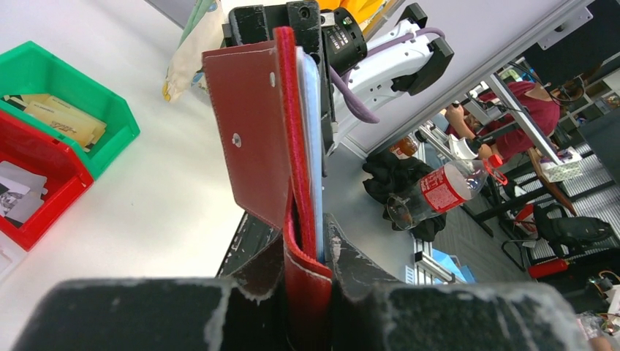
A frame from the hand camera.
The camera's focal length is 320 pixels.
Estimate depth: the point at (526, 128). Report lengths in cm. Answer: About 96.2 cm
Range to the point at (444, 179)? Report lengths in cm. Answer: About 76.6 cm
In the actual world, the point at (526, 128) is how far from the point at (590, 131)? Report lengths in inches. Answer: About 138.1 in
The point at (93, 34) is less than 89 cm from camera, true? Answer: Yes
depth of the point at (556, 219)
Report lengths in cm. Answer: About 350.1 cm
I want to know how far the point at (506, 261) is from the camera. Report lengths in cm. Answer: About 359.3 cm
